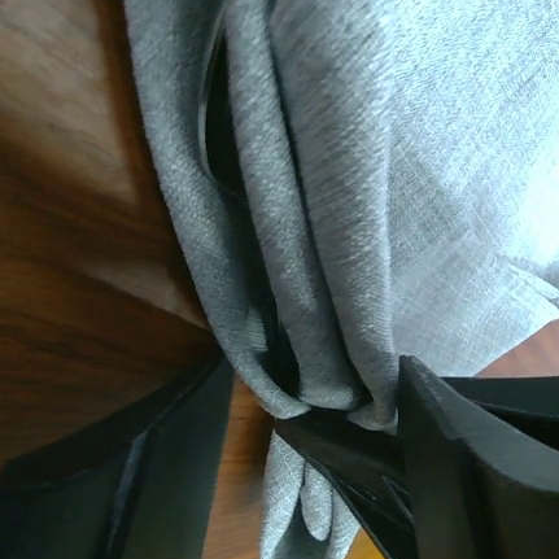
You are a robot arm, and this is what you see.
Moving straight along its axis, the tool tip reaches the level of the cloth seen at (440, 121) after six centimetres.
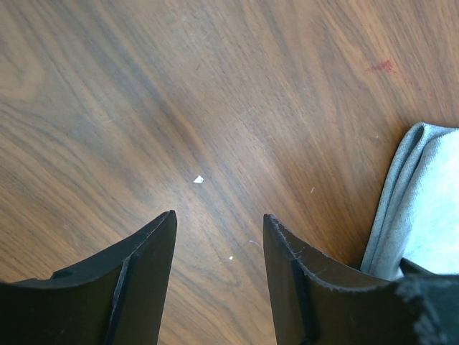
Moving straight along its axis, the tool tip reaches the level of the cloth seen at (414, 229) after six centimetres.
